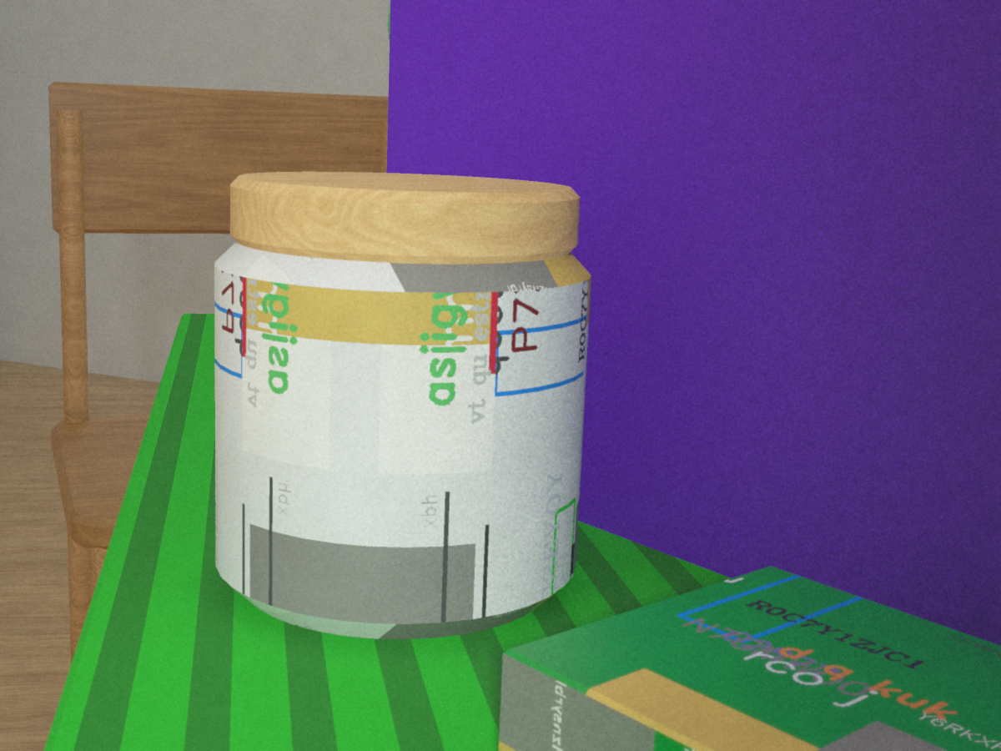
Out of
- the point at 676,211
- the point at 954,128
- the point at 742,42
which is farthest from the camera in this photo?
the point at 676,211

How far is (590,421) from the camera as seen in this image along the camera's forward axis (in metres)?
0.36

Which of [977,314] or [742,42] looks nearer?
[977,314]

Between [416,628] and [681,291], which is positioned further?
[681,291]

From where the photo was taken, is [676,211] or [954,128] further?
[676,211]

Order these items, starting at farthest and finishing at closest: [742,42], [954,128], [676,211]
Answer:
1. [676,211]
2. [742,42]
3. [954,128]

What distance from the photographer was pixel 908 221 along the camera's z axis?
0.921ft

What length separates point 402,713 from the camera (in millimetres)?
248

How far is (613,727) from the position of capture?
0.19m

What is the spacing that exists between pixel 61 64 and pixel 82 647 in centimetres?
392.8

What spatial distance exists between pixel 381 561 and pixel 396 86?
19.7 centimetres

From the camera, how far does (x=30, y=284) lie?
4061mm

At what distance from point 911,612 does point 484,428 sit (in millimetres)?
106

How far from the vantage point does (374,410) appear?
0.874 ft

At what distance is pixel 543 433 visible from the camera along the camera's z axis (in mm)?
283

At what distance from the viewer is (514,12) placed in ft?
1.22

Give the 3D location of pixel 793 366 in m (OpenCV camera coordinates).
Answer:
(0.070, -0.002, 0.308)

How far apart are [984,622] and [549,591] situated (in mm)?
94

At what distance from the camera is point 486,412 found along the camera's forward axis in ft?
0.89

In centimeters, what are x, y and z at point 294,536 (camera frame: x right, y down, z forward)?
(-4.4, 3.5, 27.6)

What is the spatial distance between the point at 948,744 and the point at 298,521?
5.59 inches

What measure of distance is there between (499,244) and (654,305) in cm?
8.2

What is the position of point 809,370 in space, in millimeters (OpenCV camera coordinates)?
(73, -1, 305)
